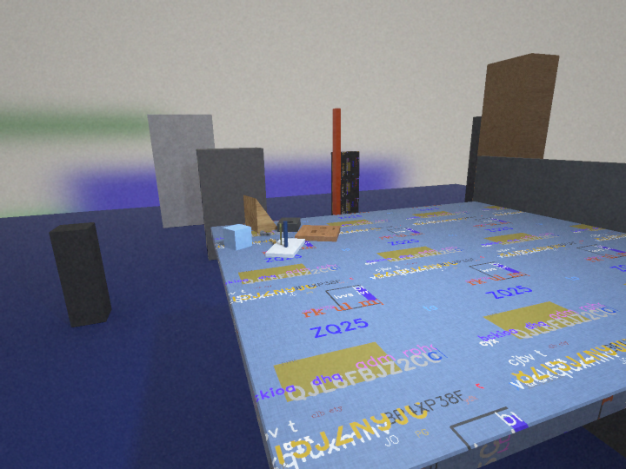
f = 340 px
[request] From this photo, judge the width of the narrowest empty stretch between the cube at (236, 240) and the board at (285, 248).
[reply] 63mm
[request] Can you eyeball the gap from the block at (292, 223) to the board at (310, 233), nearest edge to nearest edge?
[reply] 11mm
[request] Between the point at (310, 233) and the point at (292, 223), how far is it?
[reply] 89mm
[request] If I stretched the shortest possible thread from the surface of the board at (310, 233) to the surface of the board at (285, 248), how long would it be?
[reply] 12mm
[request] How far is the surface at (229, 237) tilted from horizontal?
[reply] 90°
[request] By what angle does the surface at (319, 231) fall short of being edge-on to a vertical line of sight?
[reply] 89°
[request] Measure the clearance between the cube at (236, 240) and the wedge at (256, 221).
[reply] 96mm
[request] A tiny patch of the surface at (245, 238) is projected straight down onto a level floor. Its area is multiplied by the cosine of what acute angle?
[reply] 90°
